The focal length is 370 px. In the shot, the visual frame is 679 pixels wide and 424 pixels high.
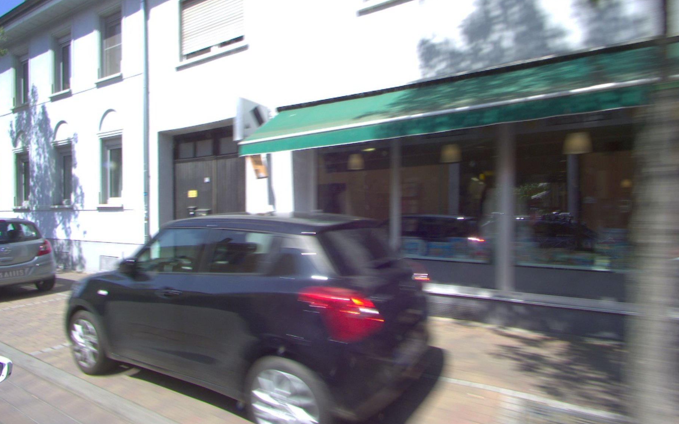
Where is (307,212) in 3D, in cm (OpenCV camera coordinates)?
(-56, 2, 635)

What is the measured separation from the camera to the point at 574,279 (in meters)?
4.43

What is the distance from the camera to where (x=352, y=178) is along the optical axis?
31.6ft

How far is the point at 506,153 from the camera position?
4786 mm

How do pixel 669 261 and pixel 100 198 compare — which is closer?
pixel 669 261

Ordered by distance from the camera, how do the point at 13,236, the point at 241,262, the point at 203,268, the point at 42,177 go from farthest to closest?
the point at 42,177 → the point at 13,236 → the point at 241,262 → the point at 203,268

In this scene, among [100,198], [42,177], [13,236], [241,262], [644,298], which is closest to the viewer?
[241,262]

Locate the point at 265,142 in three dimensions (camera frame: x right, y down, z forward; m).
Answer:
(-1.08, -0.98, 5.30)

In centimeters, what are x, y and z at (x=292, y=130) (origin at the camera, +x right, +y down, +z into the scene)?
(-69, -115, 542)

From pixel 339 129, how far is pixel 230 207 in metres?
4.03

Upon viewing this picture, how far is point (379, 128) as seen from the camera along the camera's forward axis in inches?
172

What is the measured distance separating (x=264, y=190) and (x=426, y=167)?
484 centimetres

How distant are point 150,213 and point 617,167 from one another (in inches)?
412

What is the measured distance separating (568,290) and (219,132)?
7024mm

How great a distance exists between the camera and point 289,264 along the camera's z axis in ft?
8.21

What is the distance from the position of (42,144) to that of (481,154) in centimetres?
1294

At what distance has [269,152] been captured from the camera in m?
5.19

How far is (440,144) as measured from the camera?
521 cm

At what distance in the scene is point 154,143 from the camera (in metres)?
8.57

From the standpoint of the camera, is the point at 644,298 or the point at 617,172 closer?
the point at 644,298

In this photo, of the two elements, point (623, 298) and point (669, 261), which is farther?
point (623, 298)

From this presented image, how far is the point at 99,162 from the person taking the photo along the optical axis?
9.72m

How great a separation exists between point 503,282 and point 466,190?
5.66 metres
